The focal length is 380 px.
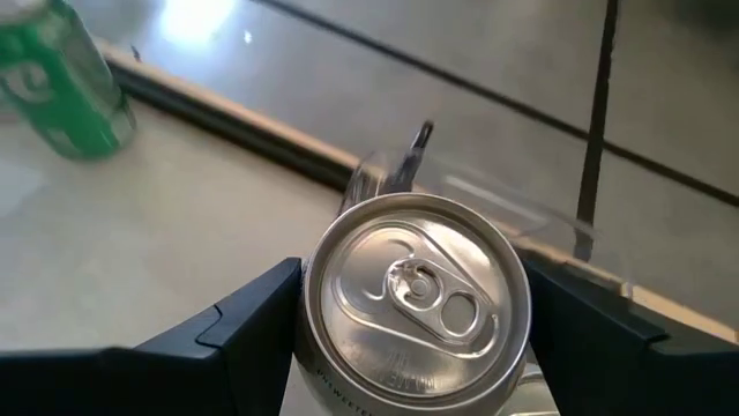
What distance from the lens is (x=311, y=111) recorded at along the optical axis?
1147 mm

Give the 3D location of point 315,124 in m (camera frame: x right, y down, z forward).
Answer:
(-0.178, -0.254, 1.121)

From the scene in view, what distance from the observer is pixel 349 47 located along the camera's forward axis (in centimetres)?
134.5

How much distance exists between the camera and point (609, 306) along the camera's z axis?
71 mm

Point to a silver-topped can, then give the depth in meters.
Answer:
(417, 294), 0.092 meters

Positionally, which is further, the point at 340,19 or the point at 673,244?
the point at 340,19

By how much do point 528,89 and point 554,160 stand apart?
0.321 meters

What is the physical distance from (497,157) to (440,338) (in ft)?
3.846

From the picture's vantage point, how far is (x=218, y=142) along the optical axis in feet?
1.123

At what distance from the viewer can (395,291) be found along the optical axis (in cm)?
9.2

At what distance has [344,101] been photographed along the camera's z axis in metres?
1.200

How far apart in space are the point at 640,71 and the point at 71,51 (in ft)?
6.356

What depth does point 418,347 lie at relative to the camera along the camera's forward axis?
0.088m

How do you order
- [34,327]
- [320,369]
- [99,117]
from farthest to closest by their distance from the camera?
1. [99,117]
2. [34,327]
3. [320,369]

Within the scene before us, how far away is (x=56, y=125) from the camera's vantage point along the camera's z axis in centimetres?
25.4

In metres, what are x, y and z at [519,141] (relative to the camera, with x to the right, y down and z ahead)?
(0.482, -0.226, 1.250)

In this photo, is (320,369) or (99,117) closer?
(320,369)

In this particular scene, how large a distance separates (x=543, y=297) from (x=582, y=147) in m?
1.415
